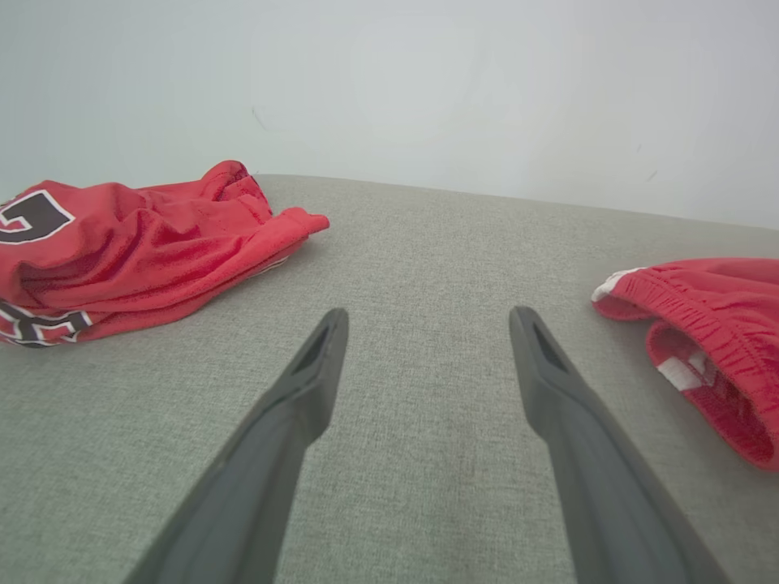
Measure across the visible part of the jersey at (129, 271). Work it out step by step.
Actual size ≈ 8.7 cm
Edges: (117, 183), (138, 328)
Size in pixels = √((138 - 117)² + (328 - 183)²) = 147 px
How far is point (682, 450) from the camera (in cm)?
18.2
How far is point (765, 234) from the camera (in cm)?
39.1
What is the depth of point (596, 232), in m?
0.354
